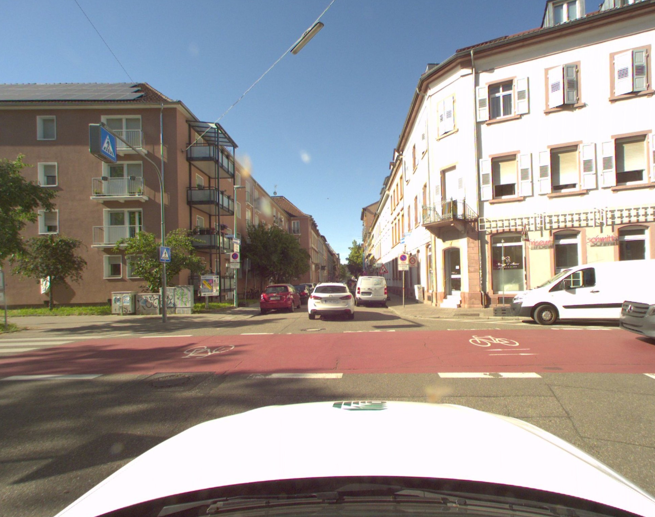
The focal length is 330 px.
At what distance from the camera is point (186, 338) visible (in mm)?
9264

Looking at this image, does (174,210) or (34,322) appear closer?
(34,322)

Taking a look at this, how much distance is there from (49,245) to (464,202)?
20.6 metres

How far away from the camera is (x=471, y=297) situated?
15131mm

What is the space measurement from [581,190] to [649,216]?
2.62 meters

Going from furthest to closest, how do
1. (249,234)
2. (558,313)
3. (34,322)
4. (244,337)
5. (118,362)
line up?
1. (249,234)
2. (34,322)
3. (558,313)
4. (244,337)
5. (118,362)

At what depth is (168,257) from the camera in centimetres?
1408

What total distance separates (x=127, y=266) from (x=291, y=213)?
38172 mm

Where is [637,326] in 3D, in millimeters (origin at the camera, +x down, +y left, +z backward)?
(1419, -6645, -6383)

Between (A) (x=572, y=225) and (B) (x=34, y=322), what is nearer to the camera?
(A) (x=572, y=225)

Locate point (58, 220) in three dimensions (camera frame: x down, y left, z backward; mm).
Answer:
(-2168, 15872, -21225)

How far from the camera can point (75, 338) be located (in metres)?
10.3

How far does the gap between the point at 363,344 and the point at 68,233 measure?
70.4 ft

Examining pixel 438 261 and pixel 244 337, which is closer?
pixel 244 337

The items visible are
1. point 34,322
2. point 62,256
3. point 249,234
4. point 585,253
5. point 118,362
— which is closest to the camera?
point 118,362

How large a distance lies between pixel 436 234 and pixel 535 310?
7814 mm

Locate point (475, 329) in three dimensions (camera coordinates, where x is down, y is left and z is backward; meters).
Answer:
(1.96, -4.14, -8.67)

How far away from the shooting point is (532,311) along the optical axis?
9.92 m

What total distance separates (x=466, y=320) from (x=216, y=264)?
2069 centimetres

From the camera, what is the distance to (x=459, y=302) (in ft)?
51.3

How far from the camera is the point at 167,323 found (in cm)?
1333

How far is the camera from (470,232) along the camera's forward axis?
603 inches

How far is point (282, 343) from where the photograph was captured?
7795 millimetres
